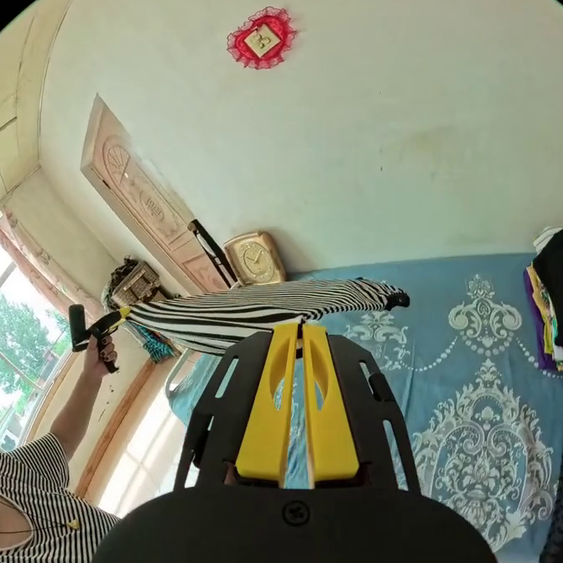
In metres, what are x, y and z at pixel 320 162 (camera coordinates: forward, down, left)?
(0.737, -0.399, -0.120)

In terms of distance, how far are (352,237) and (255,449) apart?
0.894 metres

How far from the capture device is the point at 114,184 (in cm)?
148.3

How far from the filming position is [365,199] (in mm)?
746

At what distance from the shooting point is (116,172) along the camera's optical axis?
4.509 feet

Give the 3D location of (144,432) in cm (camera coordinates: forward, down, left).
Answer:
(167.7, 132.8, 132.9)

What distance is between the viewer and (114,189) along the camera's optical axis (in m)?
1.533

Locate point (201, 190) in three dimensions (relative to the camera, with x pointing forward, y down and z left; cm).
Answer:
(107.1, -44.6, 37.8)

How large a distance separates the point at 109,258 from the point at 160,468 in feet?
7.324

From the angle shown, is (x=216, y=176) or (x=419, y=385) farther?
(x=216, y=176)

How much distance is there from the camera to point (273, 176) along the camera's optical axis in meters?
0.860

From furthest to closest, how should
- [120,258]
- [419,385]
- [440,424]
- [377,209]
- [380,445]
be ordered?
[120,258]
[377,209]
[419,385]
[440,424]
[380,445]

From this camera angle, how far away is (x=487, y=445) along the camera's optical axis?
0.256 metres

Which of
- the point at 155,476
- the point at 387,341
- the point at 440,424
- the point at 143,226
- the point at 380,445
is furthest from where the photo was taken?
the point at 143,226

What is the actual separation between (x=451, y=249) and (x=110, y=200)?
2194mm

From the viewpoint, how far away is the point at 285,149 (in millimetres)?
762

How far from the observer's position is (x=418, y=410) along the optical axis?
0.399 m

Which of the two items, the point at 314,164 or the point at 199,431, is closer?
the point at 199,431

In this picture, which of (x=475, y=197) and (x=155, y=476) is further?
(x=155, y=476)

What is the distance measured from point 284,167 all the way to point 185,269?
1.414 metres

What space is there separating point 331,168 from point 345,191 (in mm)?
91

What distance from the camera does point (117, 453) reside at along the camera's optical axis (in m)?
1.681

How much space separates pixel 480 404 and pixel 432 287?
1.292ft
